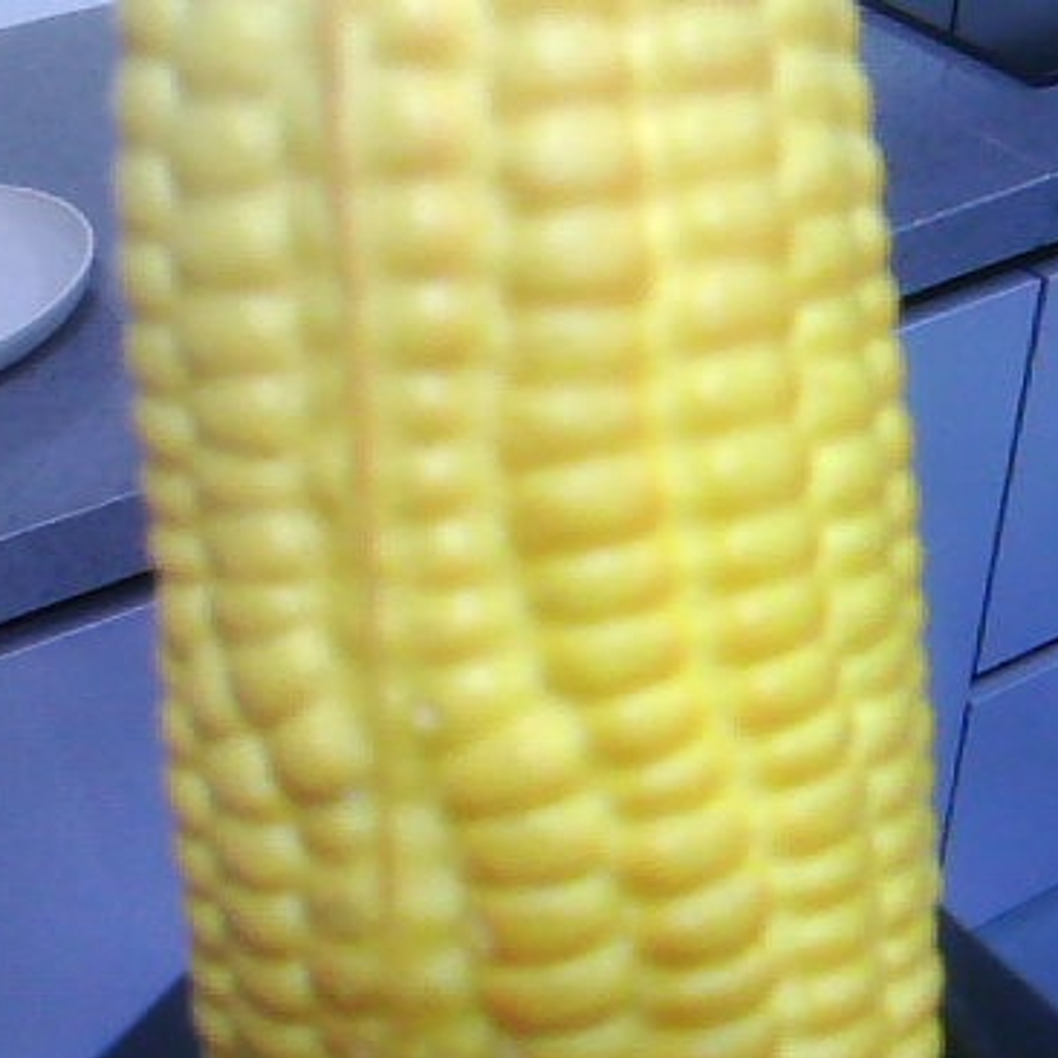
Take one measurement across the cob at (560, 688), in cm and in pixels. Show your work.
Physical size ≈ 4.6 cm
Edges: (166, 715), (922, 665)
Size in the image = √((922 - 166)² + (715 - 665)²) = 758 px
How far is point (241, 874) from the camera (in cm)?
7.9
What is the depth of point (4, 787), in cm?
71.8
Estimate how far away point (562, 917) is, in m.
0.08
